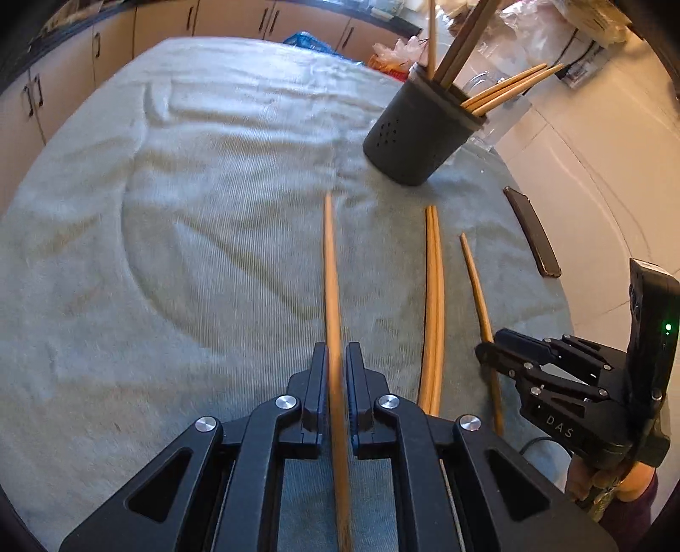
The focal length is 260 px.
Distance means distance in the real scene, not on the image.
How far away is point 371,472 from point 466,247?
8.07 inches

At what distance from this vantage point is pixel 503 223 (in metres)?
0.296

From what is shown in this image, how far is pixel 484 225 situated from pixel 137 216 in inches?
13.08

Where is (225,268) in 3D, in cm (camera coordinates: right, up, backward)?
(-6.3, 0.8, -13.7)

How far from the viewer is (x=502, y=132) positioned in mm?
374

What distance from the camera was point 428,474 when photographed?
0.160ft

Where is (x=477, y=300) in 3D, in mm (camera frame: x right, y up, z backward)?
(121, -15, -204)

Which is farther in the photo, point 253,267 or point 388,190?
point 388,190

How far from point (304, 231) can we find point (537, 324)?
27.9 cm

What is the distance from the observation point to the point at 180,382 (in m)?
0.104

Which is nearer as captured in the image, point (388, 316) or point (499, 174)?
point (388, 316)

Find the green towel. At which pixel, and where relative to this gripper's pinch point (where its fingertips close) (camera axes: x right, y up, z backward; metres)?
(170, 212), offset (-0.104, 0.079, -0.005)

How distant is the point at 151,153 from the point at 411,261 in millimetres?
222

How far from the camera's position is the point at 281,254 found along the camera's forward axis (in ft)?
0.507

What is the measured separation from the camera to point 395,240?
19.5 cm

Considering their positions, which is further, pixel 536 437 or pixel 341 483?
pixel 536 437

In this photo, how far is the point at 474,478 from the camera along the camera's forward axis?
0.045 metres

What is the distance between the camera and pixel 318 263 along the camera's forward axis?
0.162 meters
